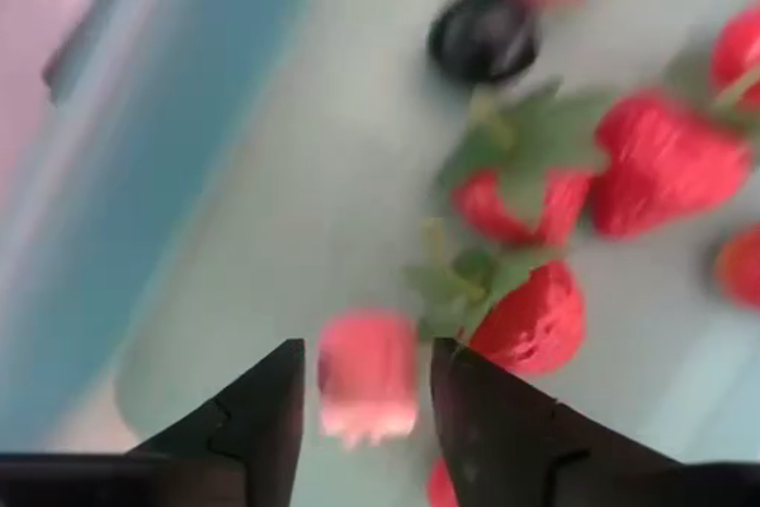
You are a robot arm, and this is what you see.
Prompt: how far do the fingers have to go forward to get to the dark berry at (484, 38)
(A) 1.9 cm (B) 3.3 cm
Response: B

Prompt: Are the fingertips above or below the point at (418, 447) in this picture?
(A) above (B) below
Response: A

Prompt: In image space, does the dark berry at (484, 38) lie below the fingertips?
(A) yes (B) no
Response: B

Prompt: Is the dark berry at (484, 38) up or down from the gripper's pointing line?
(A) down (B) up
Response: B

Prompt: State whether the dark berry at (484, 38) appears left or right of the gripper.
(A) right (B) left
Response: A

